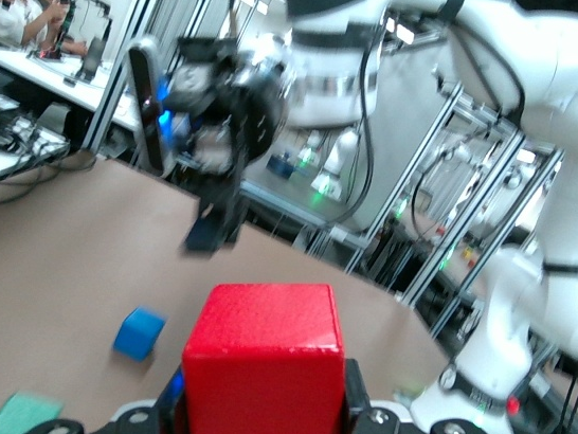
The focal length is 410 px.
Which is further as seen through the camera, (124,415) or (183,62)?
(183,62)

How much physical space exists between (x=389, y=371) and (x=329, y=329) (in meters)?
0.958

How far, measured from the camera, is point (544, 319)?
25.67 inches

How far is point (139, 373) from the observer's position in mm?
587

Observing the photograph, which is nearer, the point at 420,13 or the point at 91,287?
the point at 420,13

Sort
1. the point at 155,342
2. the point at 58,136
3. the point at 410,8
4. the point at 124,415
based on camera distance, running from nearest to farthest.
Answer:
the point at 124,415, the point at 410,8, the point at 155,342, the point at 58,136

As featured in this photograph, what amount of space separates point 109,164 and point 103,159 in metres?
0.028

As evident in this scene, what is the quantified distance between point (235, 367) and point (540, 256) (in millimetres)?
760

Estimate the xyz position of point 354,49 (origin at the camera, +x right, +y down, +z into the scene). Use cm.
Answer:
(6.4, -16.4, 40.2)

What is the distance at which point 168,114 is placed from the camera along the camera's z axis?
33.8 centimetres

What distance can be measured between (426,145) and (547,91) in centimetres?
155.2

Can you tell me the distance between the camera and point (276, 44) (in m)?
0.410

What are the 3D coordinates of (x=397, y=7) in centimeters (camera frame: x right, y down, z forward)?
(11.2, -21.6, 42.4)

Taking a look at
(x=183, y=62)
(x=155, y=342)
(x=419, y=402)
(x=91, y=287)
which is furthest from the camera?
(x=419, y=402)

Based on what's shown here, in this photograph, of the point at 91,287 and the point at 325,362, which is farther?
the point at 91,287

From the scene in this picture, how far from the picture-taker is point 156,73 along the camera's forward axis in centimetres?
33.2

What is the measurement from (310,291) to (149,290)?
0.688 meters

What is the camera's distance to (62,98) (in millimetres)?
1920

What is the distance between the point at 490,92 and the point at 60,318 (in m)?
0.660

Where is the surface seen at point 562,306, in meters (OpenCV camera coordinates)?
(0.426, 0.140, 0.625)

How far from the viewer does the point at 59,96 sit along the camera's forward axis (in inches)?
75.60

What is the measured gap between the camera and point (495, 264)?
31.21 inches

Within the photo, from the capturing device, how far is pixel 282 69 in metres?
0.395
